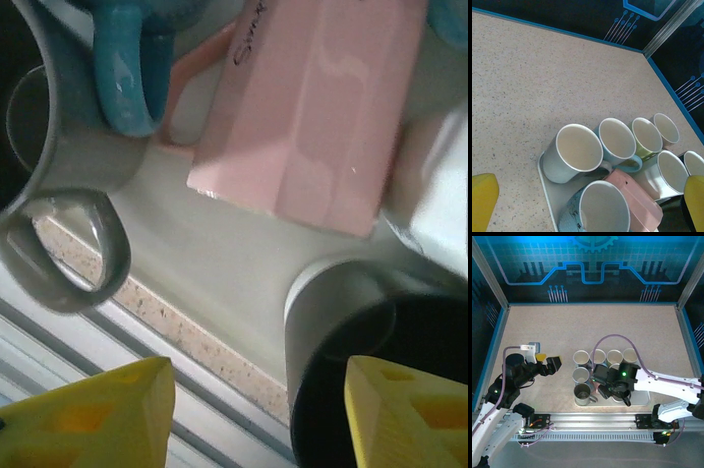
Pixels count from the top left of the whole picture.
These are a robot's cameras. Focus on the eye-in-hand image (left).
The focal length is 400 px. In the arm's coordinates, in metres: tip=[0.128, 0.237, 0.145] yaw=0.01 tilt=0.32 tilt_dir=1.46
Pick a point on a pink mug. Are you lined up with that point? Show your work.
Pink mug: at (318, 101)
Spot straight below the gripper: (249, 256)
Offset right in the image ≈ 0.023 m
Offset up in the image ≈ 0.070 m
Image right, in the arm's axes = (cos(yaw), sin(yaw)) = (cos(0.01), sin(0.01)) = (1.000, 0.010)
Image up, in the arm's axes = (-sin(yaw), cos(yaw)) = (-0.010, 1.000)
Move = offset right × image right + offset up × image up = 0.023 × (1.000, 0.010) + 0.070 × (-0.010, 1.000) = (0.022, 0.070) m
New position = tip + move = (0.128, 0.237) + (0.022, 0.070) = (0.150, 0.307) m
Length of the move = √(0.022² + 0.070²) = 0.073 m
Lined up (within 0.02 m)? 0.073 ≥ 0.02, so no
